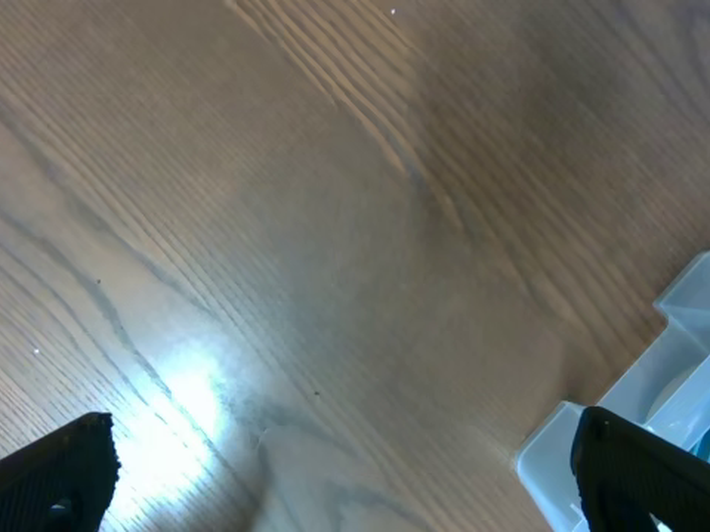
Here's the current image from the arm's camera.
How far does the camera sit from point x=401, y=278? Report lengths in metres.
Roughly 0.376 metres from the viewpoint.
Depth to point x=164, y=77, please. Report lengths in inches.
Roughly 14.5 inches from the viewpoint.
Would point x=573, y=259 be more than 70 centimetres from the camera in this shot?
No
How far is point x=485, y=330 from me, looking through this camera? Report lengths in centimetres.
Its depth is about 37.8 centimetres.
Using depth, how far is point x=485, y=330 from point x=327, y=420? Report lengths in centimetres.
Roughly 14.1 centimetres in a straight line.
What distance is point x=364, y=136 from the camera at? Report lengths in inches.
14.8 inches from the camera.
